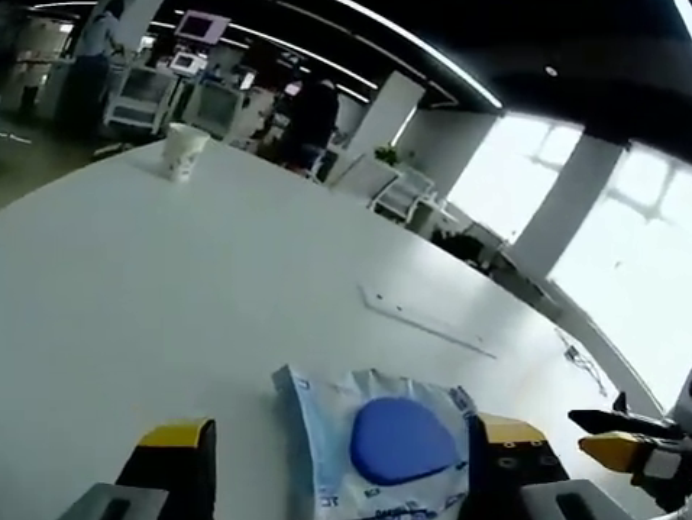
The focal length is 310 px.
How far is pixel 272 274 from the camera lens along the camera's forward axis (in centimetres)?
33.7

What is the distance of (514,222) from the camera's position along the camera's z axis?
3157 millimetres

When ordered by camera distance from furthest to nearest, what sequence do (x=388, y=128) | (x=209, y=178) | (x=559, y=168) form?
(x=388, y=128) → (x=559, y=168) → (x=209, y=178)

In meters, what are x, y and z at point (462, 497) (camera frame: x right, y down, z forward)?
(0.098, 0.188, 0.179)

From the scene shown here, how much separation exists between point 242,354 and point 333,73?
5790mm

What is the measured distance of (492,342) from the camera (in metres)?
0.541

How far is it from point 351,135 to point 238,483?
5.743 metres

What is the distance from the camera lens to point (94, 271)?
191 millimetres

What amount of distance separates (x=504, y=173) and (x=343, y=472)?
13.750 ft

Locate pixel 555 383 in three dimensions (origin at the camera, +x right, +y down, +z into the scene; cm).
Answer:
(50.3, 27.5, 56.1)

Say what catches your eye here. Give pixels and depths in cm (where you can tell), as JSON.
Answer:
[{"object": "flat white strip", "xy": [427, 320], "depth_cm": 45.6}, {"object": "clear packet", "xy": [374, 442]}, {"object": "paper cup", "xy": [184, 152], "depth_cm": 40.1}, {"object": "white table", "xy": [102, 312], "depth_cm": 16.6}]

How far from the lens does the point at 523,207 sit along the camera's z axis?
3.098 meters

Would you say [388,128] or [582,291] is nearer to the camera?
[582,291]

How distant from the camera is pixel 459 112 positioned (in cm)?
483.4

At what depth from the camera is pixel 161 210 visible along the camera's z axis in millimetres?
326

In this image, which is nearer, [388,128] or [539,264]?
[539,264]

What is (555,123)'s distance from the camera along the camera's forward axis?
9.659 ft

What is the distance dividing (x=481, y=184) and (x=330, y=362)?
424.6cm
